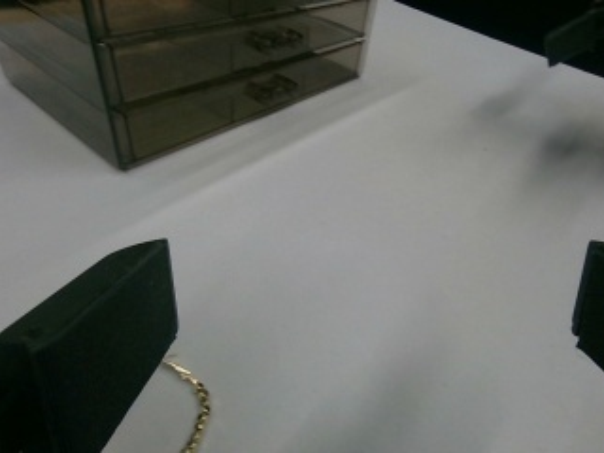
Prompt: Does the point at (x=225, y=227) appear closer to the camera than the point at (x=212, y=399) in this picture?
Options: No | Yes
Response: No

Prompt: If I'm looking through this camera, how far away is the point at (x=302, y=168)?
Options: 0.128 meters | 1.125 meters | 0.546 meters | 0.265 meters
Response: 0.265 meters

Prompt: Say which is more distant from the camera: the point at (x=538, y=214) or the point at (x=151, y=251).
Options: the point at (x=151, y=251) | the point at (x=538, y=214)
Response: the point at (x=538, y=214)

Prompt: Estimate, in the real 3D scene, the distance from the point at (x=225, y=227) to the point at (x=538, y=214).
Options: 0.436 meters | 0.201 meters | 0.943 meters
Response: 0.201 meters

